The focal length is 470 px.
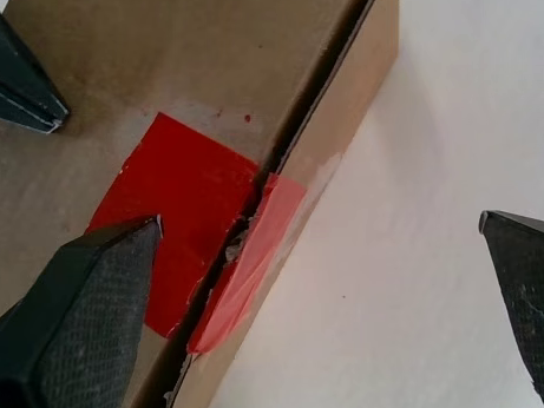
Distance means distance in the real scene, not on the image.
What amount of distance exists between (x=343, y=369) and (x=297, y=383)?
0.02 meters

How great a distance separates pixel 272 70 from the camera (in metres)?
0.11

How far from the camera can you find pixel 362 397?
15.1cm

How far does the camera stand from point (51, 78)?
121mm

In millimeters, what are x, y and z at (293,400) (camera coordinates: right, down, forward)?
(7, 66, 158)

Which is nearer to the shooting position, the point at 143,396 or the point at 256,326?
the point at 143,396

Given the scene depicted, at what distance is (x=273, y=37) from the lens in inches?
4.21

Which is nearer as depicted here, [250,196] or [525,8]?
[250,196]

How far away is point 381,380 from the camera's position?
0.491 feet

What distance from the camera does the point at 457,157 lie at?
148 millimetres

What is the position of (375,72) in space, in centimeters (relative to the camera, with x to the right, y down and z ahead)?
(3.1, -4.0, 13.8)

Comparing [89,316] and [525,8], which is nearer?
[89,316]

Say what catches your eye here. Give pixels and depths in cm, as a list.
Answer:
- split red tape (198, 229): 10.7 cm

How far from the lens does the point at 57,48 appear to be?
0.12m

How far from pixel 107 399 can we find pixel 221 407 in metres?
0.10

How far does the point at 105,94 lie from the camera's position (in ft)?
0.39

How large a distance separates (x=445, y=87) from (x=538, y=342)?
9.6 cm
